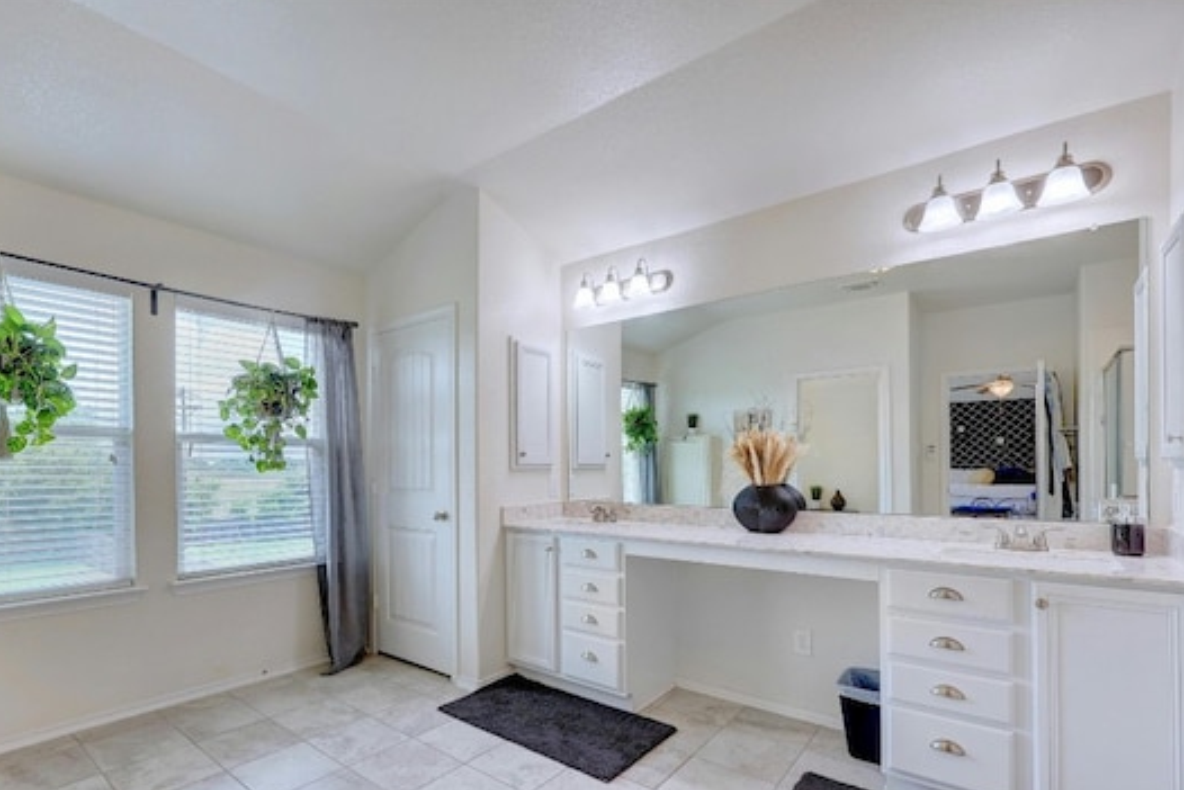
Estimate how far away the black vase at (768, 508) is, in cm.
269.9
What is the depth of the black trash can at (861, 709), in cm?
234.0
